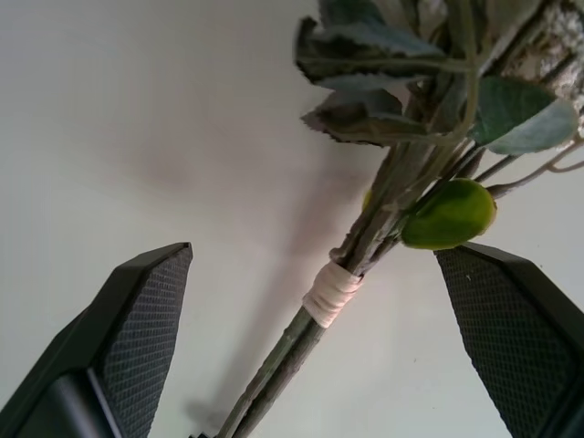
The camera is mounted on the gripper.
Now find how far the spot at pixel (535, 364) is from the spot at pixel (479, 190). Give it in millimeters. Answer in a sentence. In the real scene, the spot at pixel (479, 190) and the spot at pixel (535, 364) are separated by 36 millimeters, point to point.
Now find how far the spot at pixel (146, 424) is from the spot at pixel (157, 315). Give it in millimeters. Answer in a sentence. In the real scene, the spot at pixel (157, 315) and the spot at pixel (146, 424) are separated by 22 millimeters, point to point.
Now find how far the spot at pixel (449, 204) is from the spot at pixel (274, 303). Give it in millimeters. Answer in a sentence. In the real scene, the spot at pixel (274, 303) and the spot at pixel (449, 204) are separated by 82 millimeters, point to point.
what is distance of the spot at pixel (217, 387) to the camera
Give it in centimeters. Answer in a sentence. Looking through the camera, the spot at pixel (217, 387) is about 15.4 centimeters away.
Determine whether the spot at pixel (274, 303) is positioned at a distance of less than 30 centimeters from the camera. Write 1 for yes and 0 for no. 1
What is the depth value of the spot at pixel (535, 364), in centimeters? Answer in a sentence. The estimated depth of the spot at pixel (535, 364) from the camera is 6.5 centimeters.
